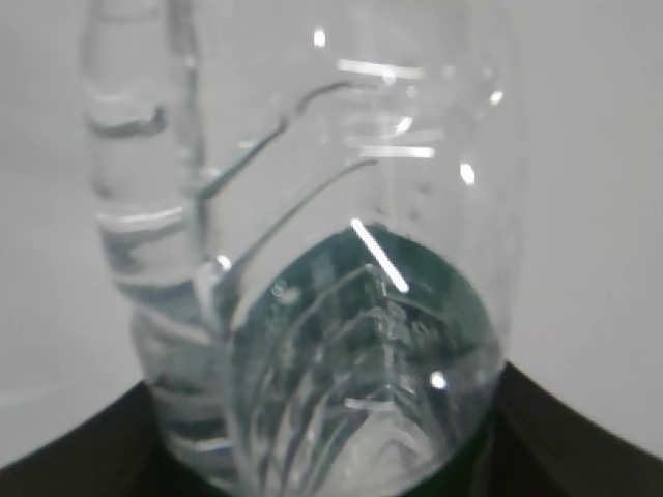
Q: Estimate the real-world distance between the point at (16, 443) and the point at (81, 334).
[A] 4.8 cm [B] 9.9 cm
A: [A] 4.8 cm
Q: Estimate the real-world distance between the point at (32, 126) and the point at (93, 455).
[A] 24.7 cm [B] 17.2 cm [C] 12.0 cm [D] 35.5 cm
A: [B] 17.2 cm
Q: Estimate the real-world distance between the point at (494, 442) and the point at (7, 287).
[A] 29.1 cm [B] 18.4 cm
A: [B] 18.4 cm
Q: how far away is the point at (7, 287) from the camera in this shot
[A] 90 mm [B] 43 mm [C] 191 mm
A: [C] 191 mm
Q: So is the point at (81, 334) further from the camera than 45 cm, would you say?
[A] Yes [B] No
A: [B] No
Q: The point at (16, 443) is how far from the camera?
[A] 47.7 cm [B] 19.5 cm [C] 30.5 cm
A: [B] 19.5 cm
